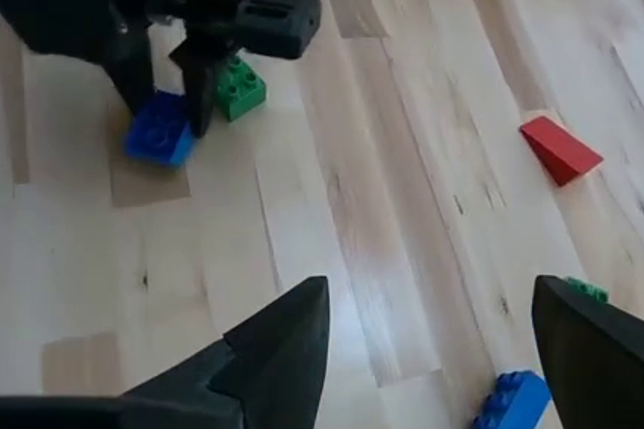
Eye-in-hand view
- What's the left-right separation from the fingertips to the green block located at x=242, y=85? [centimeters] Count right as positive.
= -10.5
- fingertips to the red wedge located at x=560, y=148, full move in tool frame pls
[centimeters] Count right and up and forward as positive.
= (13.0, -3.1, 28.5)
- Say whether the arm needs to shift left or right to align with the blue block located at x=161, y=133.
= left
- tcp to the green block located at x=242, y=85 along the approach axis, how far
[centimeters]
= 25.0
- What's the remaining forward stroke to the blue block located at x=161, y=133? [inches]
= 8.2
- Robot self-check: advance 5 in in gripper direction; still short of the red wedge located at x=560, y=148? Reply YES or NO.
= YES.
